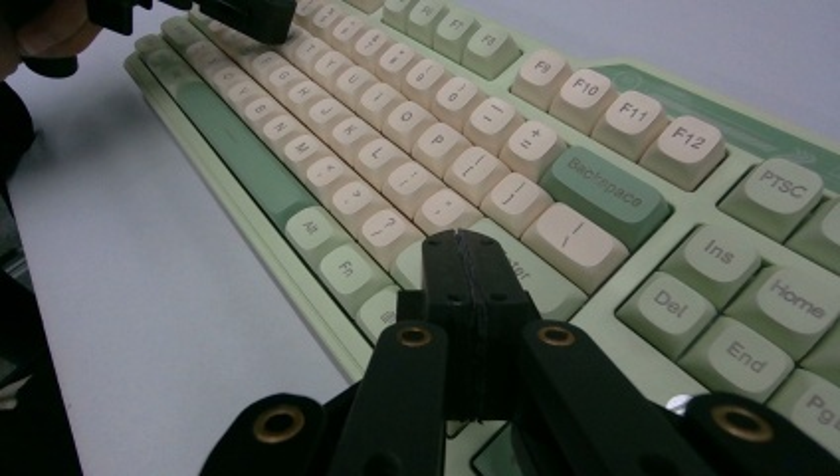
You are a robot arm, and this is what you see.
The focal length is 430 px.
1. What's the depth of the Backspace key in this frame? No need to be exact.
5 inches
